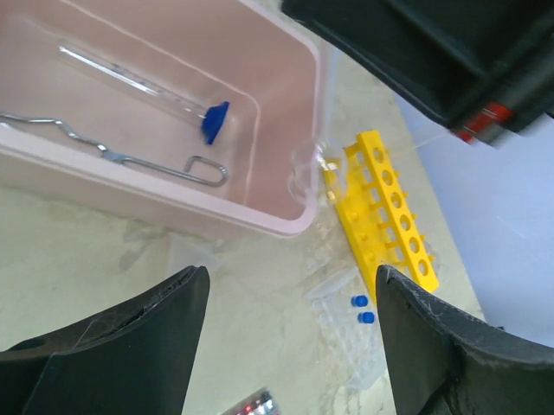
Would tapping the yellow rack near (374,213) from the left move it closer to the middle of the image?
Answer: No.
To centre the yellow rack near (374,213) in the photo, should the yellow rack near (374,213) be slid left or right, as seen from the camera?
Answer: Left.
